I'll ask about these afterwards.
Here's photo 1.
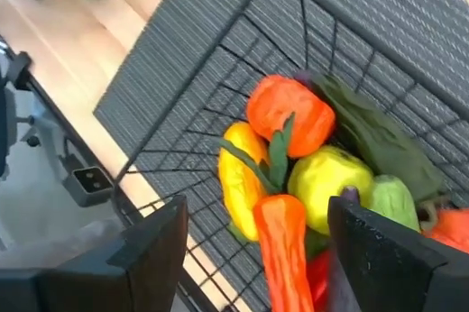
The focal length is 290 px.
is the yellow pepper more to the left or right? right
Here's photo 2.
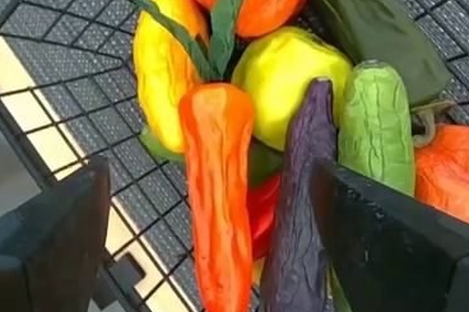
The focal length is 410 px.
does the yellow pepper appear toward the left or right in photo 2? left
